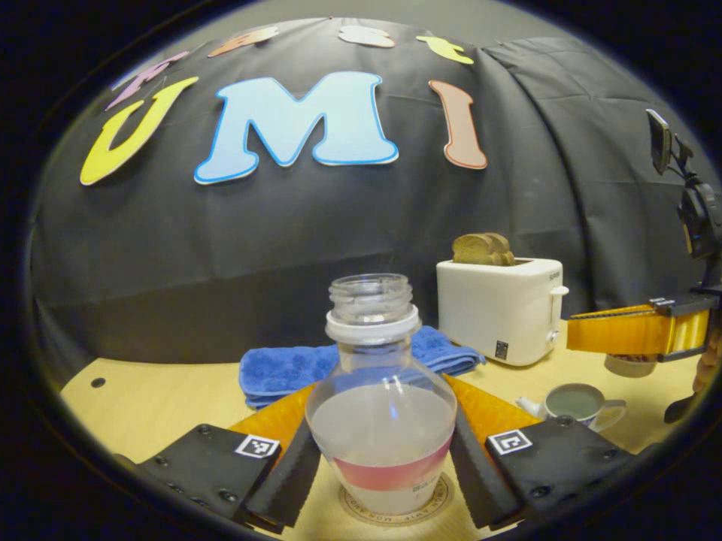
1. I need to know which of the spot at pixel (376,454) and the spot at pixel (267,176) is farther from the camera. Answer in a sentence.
I'd go with the spot at pixel (267,176).
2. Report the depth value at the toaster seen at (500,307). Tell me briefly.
310 millimeters.
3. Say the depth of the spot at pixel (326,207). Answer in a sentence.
The depth is 395 millimeters.
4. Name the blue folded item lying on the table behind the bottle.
A towel or cloth
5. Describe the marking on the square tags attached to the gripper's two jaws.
Black-and-white coded marker pattern
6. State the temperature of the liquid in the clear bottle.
The liquid's temperature can't be told from the photo.
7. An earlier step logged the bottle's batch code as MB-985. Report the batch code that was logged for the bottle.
MB-985
